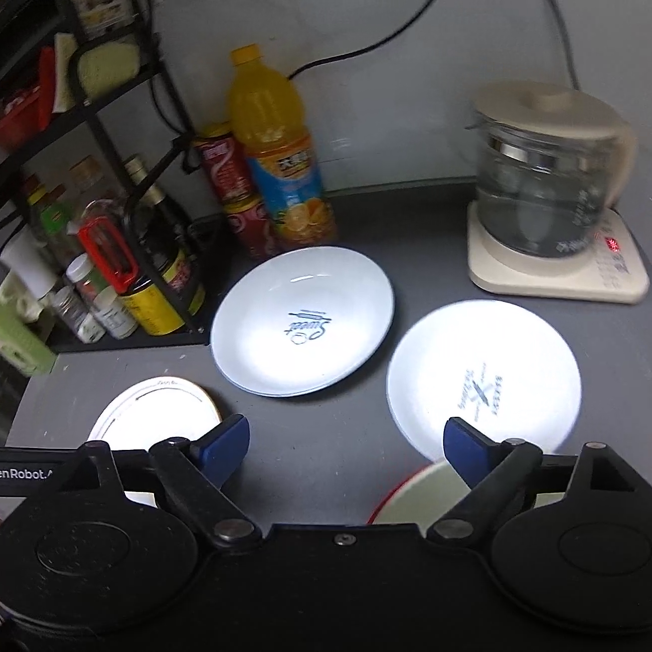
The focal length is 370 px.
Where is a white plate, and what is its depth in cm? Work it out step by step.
Position in the image: (305, 318)
Opposite edges: (214, 358), (390, 285)
Size in pixels = sqrt((390 - 214)**2 + (358 - 285)**2) = 191 px
Physical size ~ 20.0 cm
Depth = focal length * physical size / size in pixels = 370 * 20.0 / 191 = 38.7 cm
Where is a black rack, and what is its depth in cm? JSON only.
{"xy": [204, 252], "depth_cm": 45.2}
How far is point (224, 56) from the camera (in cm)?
34.0
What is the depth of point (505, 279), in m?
0.368
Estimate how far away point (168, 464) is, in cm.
7.6
